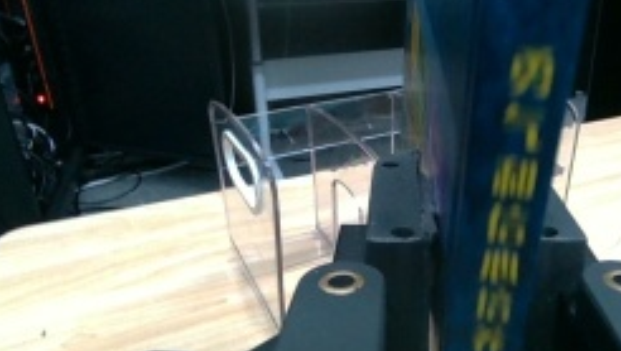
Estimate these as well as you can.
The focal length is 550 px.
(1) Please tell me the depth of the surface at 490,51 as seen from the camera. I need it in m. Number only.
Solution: 0.054
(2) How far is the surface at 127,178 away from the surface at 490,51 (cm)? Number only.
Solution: 214.9
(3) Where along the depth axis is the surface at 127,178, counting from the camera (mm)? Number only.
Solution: 2097
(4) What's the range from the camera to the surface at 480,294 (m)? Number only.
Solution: 0.065
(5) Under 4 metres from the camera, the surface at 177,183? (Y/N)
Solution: Y
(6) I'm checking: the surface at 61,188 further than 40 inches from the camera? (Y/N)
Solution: Y
